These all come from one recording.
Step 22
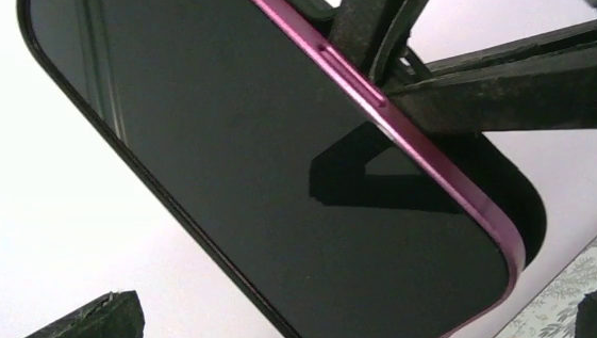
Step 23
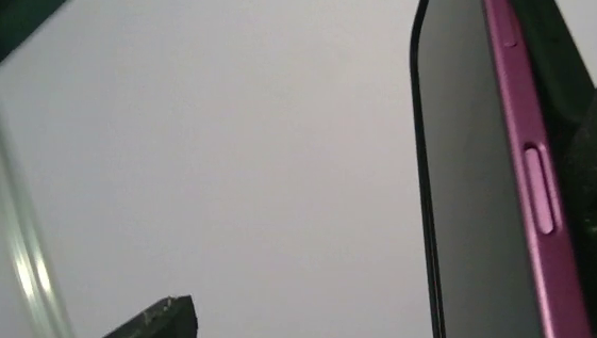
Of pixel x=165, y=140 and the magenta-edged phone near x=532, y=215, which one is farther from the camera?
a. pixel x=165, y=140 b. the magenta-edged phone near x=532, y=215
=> a
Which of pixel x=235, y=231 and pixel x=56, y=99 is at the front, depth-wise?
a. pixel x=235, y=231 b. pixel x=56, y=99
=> a
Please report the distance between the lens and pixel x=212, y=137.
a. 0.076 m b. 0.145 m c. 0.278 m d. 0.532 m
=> d
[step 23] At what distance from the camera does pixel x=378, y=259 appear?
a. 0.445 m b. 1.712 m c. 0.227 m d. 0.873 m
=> a
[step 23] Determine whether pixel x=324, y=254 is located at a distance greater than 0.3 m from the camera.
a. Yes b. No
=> a
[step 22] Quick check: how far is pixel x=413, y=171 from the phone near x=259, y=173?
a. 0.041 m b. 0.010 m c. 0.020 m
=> a
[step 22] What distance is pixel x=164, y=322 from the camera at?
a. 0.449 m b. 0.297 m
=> a
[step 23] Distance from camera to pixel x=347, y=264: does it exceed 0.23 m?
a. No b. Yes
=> b
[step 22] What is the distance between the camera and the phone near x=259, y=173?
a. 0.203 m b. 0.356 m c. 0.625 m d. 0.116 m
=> d
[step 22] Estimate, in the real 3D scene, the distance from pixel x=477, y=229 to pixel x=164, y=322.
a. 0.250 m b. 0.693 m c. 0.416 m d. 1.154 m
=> c
